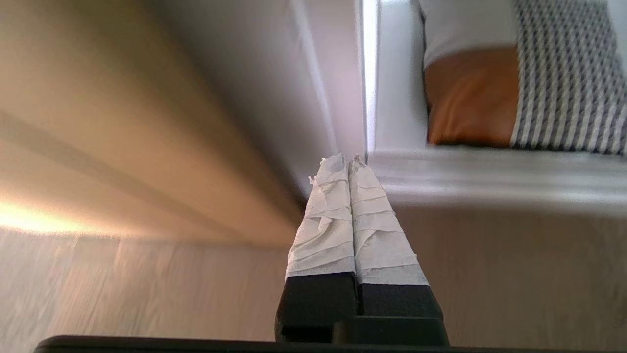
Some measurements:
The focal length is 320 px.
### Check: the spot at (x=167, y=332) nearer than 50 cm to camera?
no

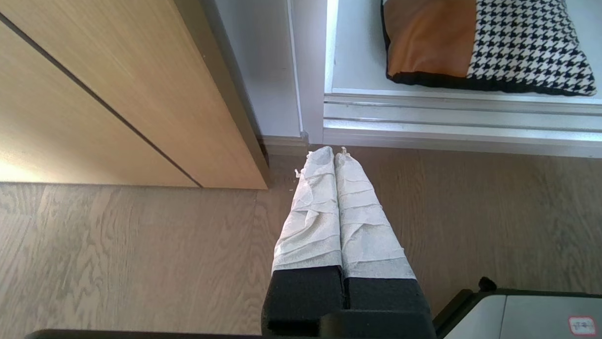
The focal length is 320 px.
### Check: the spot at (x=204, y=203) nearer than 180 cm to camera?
yes

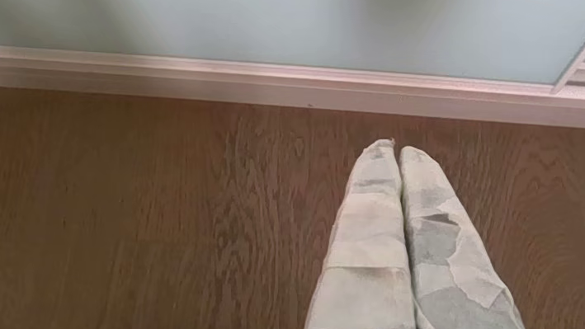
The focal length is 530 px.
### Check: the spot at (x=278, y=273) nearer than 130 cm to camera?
yes

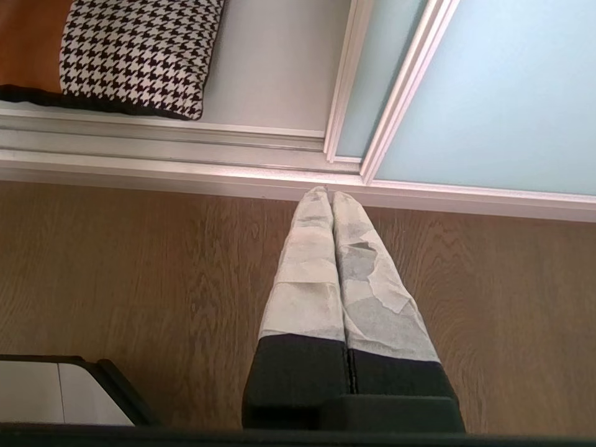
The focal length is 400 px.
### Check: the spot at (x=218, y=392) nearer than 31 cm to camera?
no

